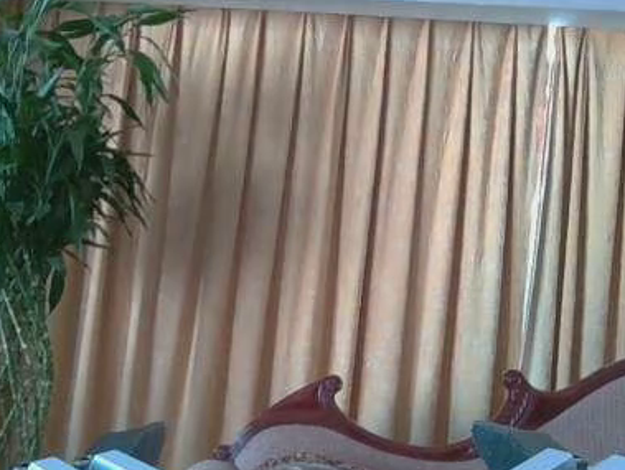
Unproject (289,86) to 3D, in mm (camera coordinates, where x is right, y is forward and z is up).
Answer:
(-99, 2757, 614)

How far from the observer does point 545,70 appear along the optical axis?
2.676 meters

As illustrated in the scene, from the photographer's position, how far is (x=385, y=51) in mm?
2738

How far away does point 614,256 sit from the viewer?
8.557ft

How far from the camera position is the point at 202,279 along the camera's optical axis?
2.661 meters

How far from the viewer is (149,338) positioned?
263.1cm

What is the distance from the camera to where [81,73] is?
216.1 centimetres

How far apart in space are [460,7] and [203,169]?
47.49 inches

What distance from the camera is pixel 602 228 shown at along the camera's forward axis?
259.4 centimetres

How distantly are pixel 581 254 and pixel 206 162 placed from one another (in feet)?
5.098

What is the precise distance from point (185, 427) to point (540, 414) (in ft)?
4.501

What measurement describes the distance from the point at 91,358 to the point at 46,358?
604mm

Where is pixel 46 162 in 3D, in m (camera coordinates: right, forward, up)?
(-0.814, 1.977, 0.221)

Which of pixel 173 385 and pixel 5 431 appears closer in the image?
pixel 5 431

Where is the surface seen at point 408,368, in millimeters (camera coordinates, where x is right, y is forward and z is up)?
(377, 2556, -531)

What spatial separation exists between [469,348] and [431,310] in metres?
0.206

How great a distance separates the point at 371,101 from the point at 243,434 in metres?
1.446

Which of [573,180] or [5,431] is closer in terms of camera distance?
[5,431]

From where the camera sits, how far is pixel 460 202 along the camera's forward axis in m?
2.638

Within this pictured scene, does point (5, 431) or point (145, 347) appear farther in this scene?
point (145, 347)

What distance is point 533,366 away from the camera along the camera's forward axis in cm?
249.9
